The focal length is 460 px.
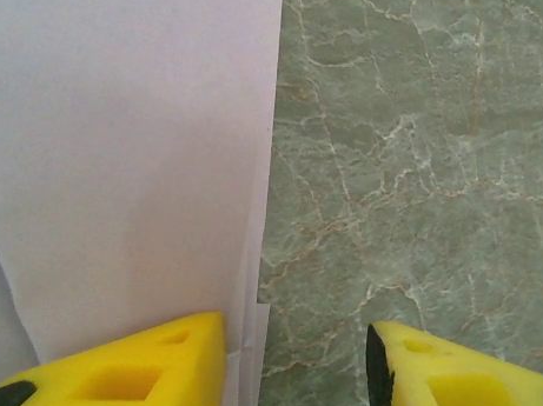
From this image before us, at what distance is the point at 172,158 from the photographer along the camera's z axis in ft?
0.31

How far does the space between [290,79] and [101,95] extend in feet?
0.14

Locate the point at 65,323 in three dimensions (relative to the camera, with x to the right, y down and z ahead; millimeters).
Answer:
(-36, 21, 84)

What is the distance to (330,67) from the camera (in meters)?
0.12

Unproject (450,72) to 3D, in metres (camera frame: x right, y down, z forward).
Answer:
(0.056, -0.041, 0.140)

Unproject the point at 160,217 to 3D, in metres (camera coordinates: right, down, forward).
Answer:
(-0.022, 0.003, 0.093)

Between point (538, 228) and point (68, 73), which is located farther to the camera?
point (538, 228)

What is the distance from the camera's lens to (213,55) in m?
0.10

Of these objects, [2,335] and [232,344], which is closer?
[2,335]

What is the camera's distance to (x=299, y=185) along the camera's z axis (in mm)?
110

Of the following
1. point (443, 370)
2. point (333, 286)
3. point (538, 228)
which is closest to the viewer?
point (443, 370)

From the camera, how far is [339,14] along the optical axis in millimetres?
118

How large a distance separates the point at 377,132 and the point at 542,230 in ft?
0.28

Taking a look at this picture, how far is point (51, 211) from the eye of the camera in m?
0.08

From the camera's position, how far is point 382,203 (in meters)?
0.12

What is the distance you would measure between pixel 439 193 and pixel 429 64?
0.04 m

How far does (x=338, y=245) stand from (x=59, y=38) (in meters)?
0.08

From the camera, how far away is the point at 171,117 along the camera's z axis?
0.309 ft

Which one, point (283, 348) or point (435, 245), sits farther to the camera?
point (435, 245)

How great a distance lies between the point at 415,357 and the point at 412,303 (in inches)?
2.26

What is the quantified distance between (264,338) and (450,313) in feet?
0.21

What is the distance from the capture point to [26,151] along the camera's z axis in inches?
3.19

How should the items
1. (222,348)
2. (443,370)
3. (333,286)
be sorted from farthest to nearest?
(333,286)
(222,348)
(443,370)
